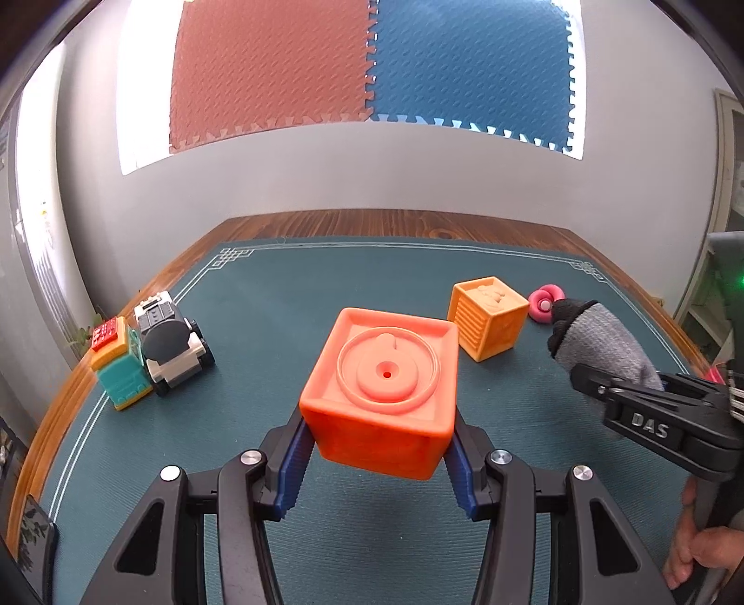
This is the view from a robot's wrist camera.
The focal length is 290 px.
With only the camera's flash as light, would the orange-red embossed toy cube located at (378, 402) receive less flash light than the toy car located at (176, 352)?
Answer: no
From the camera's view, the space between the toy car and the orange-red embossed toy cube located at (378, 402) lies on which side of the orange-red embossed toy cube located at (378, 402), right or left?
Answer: left
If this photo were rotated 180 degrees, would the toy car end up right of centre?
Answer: yes
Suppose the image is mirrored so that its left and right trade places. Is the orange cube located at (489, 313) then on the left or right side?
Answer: left
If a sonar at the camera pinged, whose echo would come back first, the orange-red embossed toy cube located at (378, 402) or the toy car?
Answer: the orange-red embossed toy cube
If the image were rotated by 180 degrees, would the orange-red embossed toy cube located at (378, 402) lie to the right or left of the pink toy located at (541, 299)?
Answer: right
